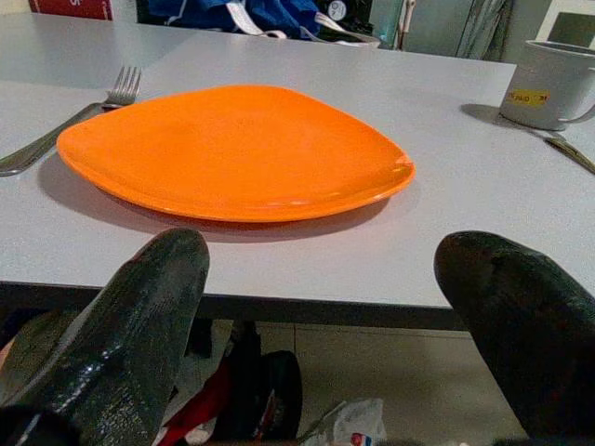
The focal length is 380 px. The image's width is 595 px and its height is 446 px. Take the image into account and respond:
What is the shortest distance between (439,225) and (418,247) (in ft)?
0.100

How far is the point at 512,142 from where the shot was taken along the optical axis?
369 mm

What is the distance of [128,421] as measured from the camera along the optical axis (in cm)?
6.1

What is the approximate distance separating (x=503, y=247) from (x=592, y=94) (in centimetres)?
42.4

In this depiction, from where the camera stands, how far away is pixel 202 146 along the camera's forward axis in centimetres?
28.3

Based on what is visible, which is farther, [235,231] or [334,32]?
[334,32]

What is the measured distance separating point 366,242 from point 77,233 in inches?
5.92

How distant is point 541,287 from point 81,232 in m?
0.196

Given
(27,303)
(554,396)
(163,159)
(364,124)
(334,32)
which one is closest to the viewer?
(554,396)

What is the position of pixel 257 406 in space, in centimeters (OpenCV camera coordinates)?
(-7.4, 34.7, 69.1)

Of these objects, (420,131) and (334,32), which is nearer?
(420,131)

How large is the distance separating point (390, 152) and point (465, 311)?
209 millimetres

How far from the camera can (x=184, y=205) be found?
199mm

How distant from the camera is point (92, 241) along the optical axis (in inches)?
7.31

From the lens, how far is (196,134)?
29.8 centimetres

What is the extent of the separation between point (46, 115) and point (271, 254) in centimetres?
24.7

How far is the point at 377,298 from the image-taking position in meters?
0.173

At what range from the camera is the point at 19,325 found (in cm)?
62.9

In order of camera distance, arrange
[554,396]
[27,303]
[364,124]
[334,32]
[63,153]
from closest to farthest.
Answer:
[554,396]
[27,303]
[63,153]
[364,124]
[334,32]

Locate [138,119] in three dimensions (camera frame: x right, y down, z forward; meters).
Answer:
(-0.125, -0.078, 0.294)

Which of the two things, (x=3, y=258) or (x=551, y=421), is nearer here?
(x=551, y=421)

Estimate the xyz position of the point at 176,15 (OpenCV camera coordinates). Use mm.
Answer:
(-276, -463, 855)

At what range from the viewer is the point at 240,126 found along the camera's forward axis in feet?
1.050
